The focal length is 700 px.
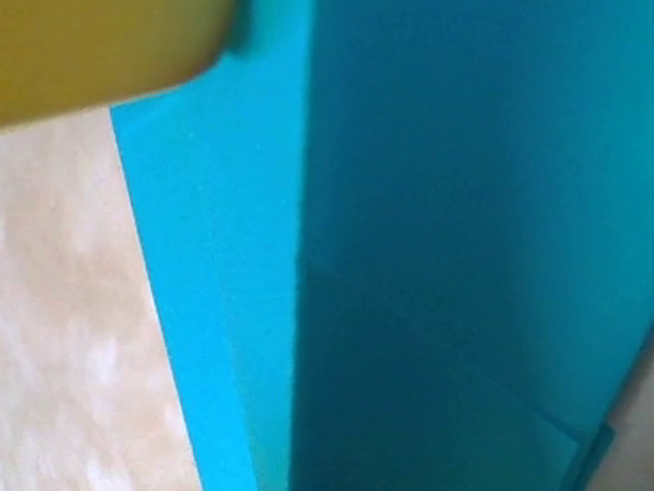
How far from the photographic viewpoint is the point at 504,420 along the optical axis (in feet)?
0.226

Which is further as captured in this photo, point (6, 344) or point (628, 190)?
point (6, 344)

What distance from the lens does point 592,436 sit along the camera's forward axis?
6.5 cm

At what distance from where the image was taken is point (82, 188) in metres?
0.135

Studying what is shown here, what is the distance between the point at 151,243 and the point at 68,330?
0.041 meters

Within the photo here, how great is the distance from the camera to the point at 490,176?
0.066 metres

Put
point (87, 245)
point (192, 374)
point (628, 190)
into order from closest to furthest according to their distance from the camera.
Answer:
point (628, 190), point (192, 374), point (87, 245)

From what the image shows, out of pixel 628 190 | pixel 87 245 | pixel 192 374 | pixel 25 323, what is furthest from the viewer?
pixel 25 323

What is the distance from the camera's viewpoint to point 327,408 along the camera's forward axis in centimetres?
7.8

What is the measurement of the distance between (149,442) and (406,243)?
0.074 meters

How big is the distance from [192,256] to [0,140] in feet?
0.264

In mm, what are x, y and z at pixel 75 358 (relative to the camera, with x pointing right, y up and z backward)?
(-53, -24, -141)

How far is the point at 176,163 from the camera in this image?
0.367 feet

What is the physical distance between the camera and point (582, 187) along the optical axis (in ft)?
0.204

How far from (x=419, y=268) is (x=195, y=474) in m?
0.063

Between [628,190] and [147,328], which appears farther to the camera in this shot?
[147,328]

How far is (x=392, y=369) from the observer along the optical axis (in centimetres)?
7.4

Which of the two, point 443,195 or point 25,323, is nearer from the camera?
point 443,195

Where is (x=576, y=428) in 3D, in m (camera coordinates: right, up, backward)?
(0.023, -0.017, -0.065)

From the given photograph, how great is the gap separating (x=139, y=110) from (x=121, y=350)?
44 mm

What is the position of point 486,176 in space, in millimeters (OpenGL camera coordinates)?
(15, 6, -66)

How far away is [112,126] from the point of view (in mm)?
126

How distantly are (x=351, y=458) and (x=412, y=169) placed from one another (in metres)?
0.033
